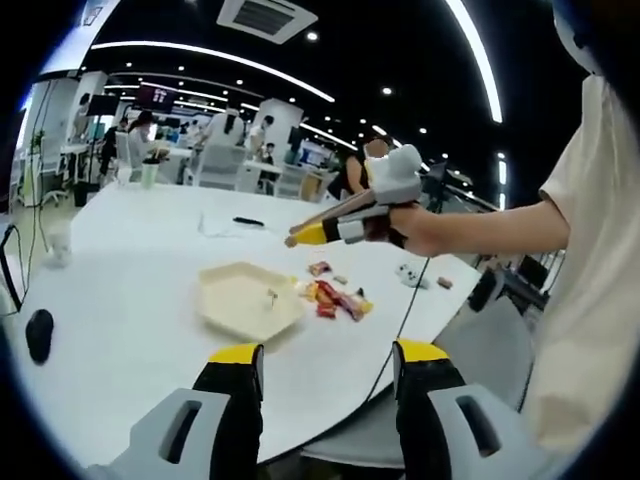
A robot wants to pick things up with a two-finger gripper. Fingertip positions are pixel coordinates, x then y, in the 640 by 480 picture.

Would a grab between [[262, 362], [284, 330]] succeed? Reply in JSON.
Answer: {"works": false, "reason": "off_balance"}

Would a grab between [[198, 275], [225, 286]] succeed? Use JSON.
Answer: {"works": true}

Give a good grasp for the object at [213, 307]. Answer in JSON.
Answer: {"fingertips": [[223, 340], [250, 313]]}

